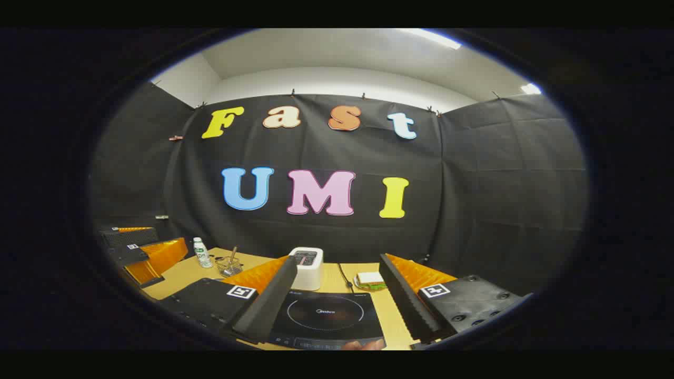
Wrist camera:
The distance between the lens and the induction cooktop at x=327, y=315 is 32.5 cm.
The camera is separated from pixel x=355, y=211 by 86.9 cm.
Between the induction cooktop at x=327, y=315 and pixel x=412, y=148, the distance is 104.4 cm.
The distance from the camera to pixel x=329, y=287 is 54.0 cm.
